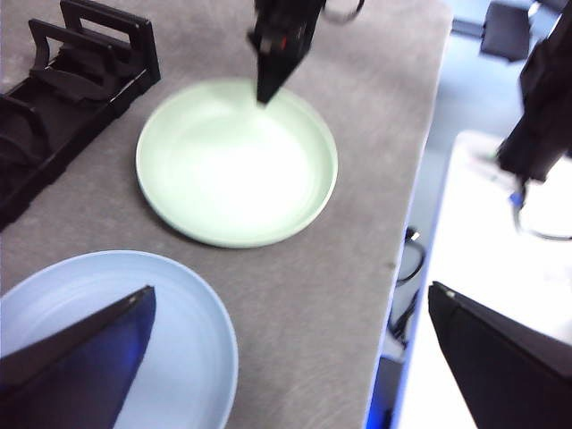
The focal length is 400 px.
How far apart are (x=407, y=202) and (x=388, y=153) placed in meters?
0.075

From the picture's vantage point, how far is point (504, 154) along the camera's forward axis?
0.486m

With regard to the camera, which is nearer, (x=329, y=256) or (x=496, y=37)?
(x=329, y=256)

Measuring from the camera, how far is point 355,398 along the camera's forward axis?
0.325 metres

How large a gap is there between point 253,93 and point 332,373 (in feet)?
1.118

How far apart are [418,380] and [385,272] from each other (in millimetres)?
331

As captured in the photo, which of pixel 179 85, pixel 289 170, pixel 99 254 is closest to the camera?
pixel 99 254

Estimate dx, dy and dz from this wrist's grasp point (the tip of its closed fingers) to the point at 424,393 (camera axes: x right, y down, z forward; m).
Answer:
(0.022, 0.001, -0.053)

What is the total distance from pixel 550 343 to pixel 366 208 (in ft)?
1.194

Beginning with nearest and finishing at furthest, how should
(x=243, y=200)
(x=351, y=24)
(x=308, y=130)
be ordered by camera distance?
(x=243, y=200) → (x=308, y=130) → (x=351, y=24)

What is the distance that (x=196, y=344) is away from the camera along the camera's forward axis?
0.091 m

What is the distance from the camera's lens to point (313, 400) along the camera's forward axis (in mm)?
320

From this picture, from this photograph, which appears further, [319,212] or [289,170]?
[289,170]

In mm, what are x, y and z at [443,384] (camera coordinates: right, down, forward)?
(23, 26, 63)

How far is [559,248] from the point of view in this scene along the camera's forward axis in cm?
43.3

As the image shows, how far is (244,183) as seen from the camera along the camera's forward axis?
44.0cm

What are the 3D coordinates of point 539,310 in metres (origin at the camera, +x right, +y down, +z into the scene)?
(0.235, 0.091, 0.389)

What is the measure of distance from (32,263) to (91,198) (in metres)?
0.081

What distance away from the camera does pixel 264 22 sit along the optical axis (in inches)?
15.22

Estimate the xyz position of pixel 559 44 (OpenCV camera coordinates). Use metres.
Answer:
(0.247, -0.158, 0.376)

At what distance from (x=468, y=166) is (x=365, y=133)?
0.426ft

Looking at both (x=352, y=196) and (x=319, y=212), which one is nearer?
(x=319, y=212)

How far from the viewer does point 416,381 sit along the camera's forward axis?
0.241 ft

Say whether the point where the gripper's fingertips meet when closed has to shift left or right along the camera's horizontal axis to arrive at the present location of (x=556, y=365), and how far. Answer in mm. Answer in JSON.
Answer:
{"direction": "right", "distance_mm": 44}

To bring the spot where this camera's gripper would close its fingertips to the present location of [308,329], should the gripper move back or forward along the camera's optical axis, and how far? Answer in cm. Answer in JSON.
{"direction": "forward", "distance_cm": 23.1}

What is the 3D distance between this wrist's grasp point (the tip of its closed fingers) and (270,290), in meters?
0.252

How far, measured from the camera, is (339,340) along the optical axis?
0.350 m
